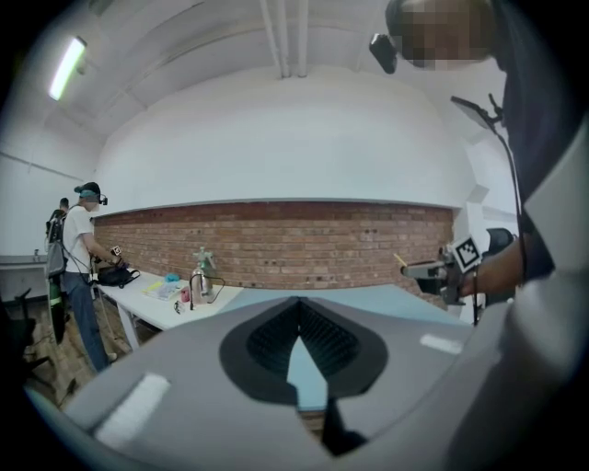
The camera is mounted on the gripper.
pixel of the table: (x=367, y=299)
